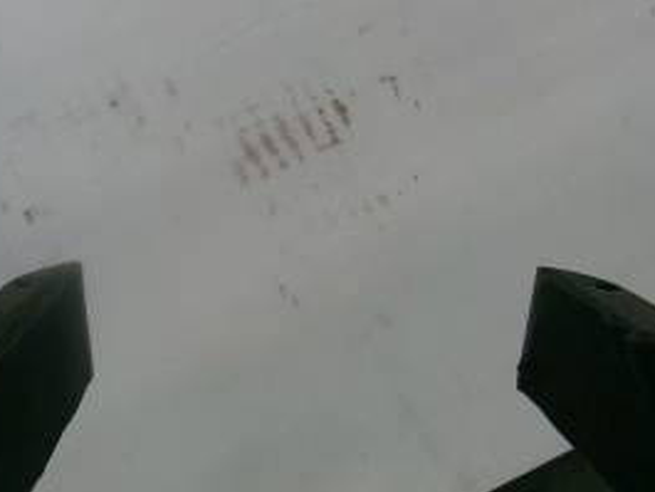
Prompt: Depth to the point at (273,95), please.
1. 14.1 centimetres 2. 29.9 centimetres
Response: 2

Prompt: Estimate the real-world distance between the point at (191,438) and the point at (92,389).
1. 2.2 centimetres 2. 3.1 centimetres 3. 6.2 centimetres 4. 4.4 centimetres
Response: 3

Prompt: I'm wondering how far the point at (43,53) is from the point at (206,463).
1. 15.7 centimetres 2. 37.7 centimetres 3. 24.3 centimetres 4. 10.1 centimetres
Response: 3

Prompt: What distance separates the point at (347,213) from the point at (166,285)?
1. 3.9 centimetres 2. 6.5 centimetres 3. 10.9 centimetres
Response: 3

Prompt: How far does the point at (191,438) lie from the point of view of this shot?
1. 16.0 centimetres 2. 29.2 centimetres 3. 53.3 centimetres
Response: 2

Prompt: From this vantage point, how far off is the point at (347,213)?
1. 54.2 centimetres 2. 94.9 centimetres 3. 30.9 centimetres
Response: 3

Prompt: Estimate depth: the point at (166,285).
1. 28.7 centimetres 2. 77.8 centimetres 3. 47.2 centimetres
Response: 1

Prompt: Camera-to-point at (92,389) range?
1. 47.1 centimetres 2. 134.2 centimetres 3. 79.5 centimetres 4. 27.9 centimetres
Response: 4

